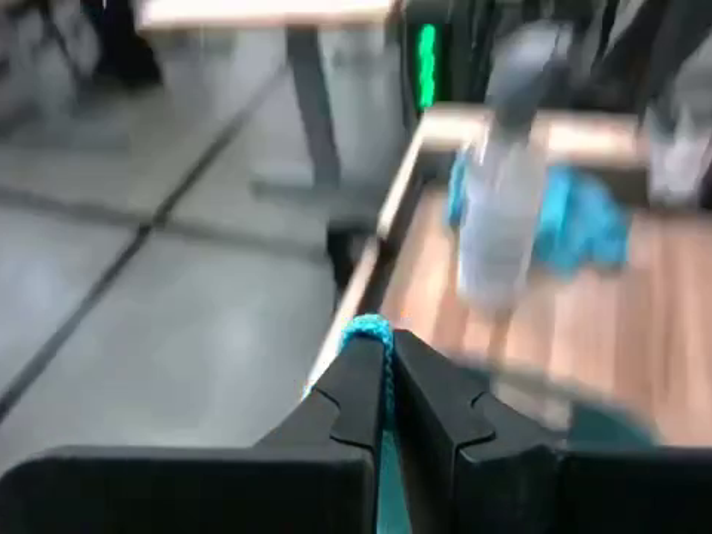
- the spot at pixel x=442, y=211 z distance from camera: 64 centimetres
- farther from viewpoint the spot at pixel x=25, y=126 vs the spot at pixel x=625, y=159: The spot at pixel x=25, y=126
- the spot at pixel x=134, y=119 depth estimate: 268 centimetres
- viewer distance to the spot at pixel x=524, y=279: 51 centimetres
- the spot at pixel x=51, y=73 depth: 319 centimetres
